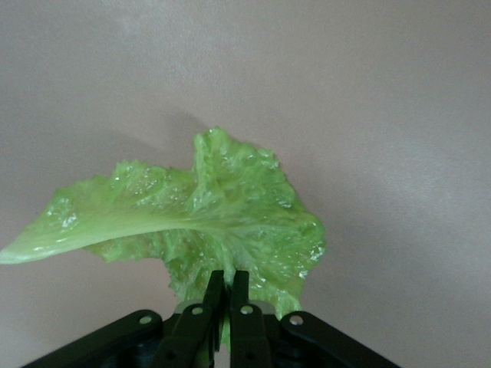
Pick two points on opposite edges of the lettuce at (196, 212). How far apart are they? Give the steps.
Actual size ~ 14.2 cm
Edge pixels: (67, 186), (323, 239)
Apparent size = sqrt((323 - 67)**2 + (239 - 186)**2) = 261 px
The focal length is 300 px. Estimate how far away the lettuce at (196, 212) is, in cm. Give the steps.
Depth = focal length * actual size / apparent size = 300 * 14.2 / 261 = 16.3 cm
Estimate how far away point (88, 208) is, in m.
0.145
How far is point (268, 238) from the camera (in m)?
0.163
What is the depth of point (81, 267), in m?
0.220
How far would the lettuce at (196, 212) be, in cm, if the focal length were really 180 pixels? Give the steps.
Depth = focal length * actual size / apparent size = 180 * 14.2 / 261 = 9.8 cm
